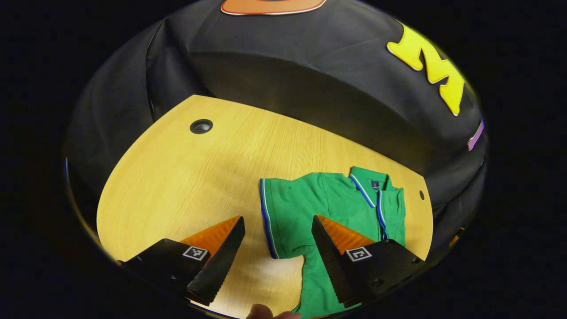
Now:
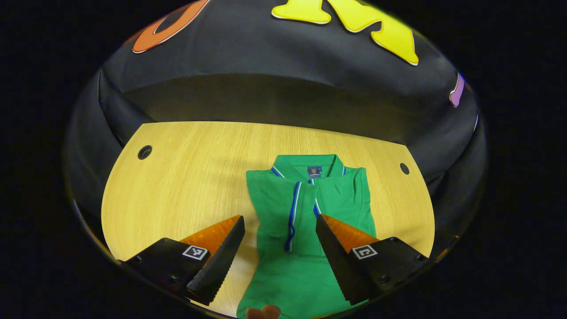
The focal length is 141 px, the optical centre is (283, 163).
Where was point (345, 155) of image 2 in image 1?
[390, 176]
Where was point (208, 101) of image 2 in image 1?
[301, 96]
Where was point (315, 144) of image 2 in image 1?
[373, 162]
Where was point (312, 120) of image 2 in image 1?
[374, 142]
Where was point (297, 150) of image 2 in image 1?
[363, 164]
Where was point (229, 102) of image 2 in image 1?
[321, 105]
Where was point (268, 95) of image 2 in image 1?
[357, 112]
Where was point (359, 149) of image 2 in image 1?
[397, 173]
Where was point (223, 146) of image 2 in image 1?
[305, 145]
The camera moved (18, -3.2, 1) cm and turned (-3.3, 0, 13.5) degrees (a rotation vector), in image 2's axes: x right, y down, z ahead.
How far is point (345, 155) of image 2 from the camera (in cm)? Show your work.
In image 1: (390, 176)
Lens distortion: too large to triangulate
Estimated depth ≈ 34.7 cm
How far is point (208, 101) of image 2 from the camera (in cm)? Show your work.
In image 1: (301, 96)
Lens distortion: too large to triangulate
Estimated depth ≈ 28.1 cm
